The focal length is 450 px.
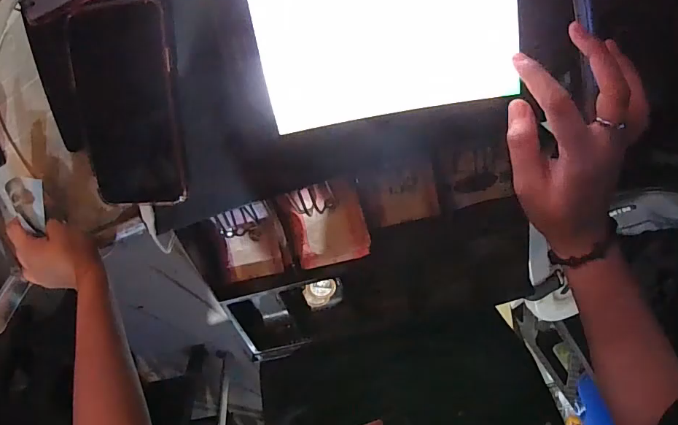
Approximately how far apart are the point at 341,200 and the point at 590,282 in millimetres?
227

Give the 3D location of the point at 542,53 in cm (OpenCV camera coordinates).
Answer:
(13.1, -10.7, 26.1)

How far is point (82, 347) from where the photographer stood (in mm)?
349

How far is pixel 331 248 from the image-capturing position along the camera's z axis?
41.3cm

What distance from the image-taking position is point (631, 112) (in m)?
0.224

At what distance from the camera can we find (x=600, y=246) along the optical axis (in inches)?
10.83

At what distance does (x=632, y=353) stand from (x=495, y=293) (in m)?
0.180

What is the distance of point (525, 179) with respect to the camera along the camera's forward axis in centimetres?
26.5

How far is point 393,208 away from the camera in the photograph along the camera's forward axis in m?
0.414

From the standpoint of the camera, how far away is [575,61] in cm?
26.0

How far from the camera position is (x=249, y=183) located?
1.058 feet

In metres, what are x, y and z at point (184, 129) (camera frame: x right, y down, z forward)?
(-0.107, -0.057, 0.292)

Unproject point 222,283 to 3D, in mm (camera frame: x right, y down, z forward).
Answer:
(-119, 70, 437)

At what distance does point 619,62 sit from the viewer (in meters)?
0.221
